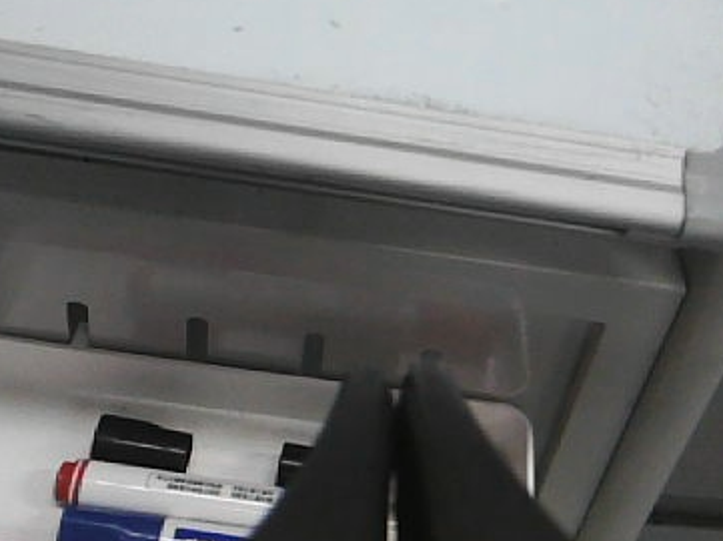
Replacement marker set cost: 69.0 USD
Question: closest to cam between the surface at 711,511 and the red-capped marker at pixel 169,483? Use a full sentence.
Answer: Of the surface at 711,511 and the red-capped marker at pixel 169,483, the shallower in depth is the red-capped marker at pixel 169,483.

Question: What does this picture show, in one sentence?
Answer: A gripper's dark fingers are over a light tray holding some markers, just below a pale panel with a metallic edge.

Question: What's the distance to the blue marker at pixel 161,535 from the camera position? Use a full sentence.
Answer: The blue marker at pixel 161,535 appears at a camera distance of 32.0 centimetres.

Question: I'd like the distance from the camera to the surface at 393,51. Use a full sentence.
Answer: The surface at 393,51 has a depth from the camera of 22.6 centimetres.

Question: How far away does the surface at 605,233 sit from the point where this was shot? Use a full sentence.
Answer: The distance from the camera to the surface at 605,233 is 23.1 centimetres.

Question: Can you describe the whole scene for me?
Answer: A pale surface with a ridged metallic edge runs across the top, above a light-coloured tray or compartment with a row of dark slots along its back. Markers and black caps or blocks lie at the lower left. Dark, blurry gripper fingers reach in from the bottom of the frame.

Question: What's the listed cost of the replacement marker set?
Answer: It's listed at 69.0 USD.

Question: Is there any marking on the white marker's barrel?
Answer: Yes, it has small dark printed text on it, too blurry to read.

